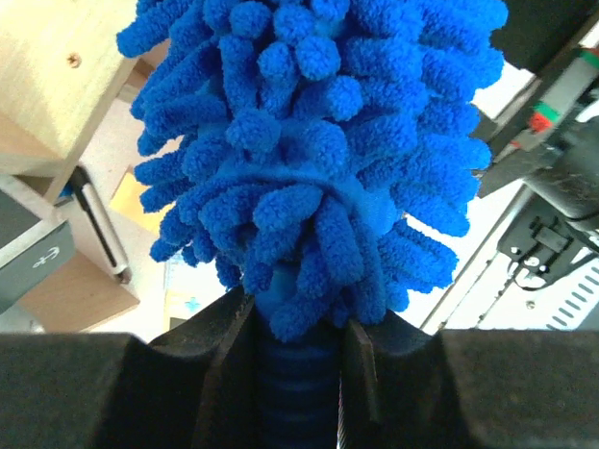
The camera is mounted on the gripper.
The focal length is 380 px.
Looking through the camera, the spot at (x=294, y=11) is about 8.0 centimetres away.
Along the camera's viewing axis, the spot at (x=425, y=117) is 9.2 centimetres out.
The range from the camera to the spot at (x=214, y=78) is 9.6 centimetres.
The camera's distance to the spot at (x=272, y=331) comes out to 9.6 centimetres.
